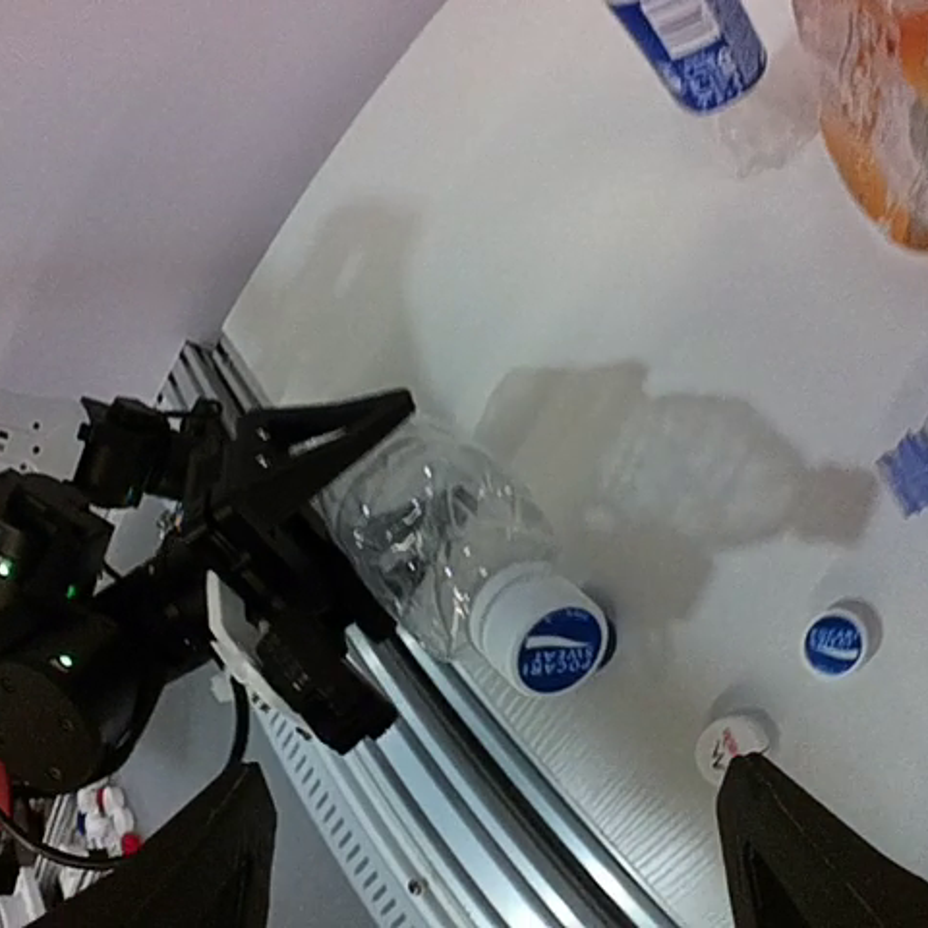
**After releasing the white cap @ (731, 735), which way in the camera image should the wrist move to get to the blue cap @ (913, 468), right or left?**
Right

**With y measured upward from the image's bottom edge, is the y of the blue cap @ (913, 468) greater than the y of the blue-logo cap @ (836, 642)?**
Yes

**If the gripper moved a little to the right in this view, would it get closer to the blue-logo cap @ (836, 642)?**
Yes

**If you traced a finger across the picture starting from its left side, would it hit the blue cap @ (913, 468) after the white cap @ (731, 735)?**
Yes

